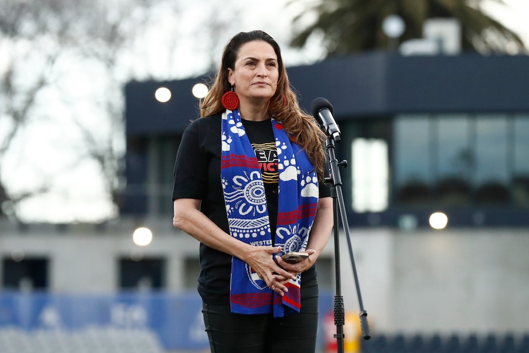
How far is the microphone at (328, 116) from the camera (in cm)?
820.3
